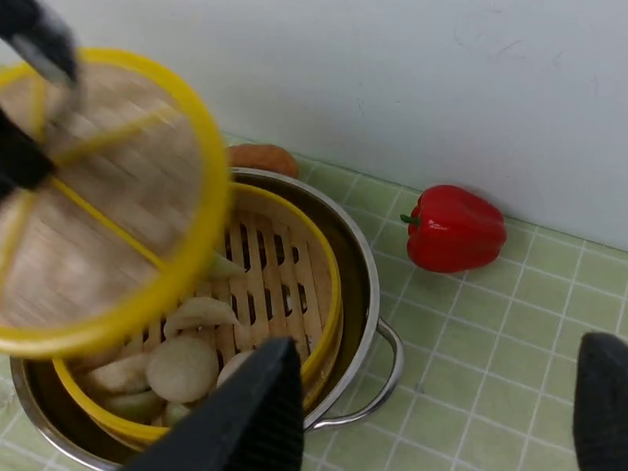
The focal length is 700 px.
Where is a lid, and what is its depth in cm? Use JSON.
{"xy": [43, 277], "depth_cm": 44.7}
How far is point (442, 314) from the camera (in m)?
0.634
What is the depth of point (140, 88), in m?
0.523
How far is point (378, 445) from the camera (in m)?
0.559
